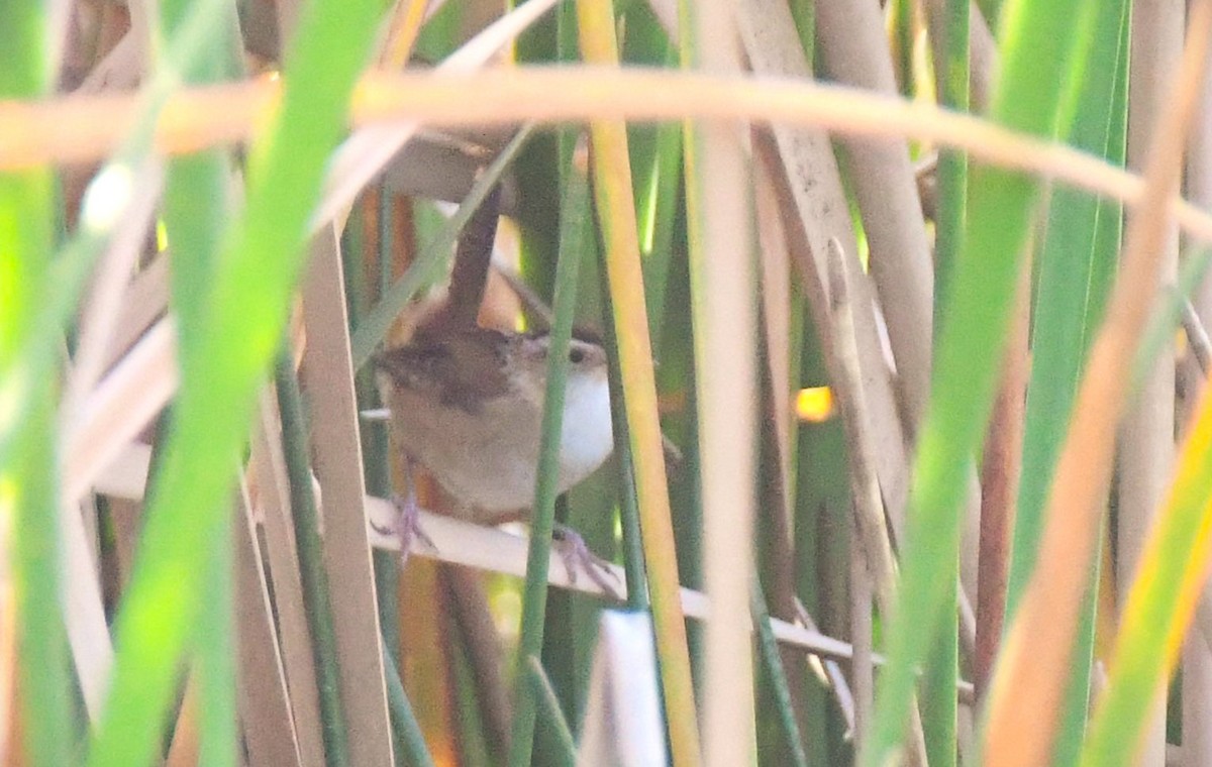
Camera-to-small brown bird at (496, 422) range? Measure in centimeters. Round it. Just the number. Answer: 51
